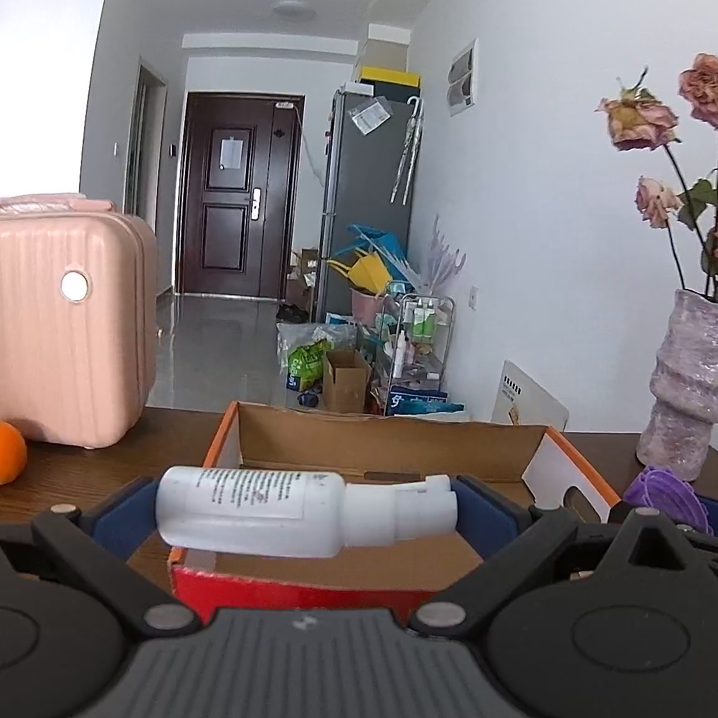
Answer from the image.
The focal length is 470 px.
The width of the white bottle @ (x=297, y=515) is 2.6 cm.
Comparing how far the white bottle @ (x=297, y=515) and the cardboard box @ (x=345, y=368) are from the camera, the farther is the cardboard box.
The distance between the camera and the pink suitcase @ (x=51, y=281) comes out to 37.1 cm.
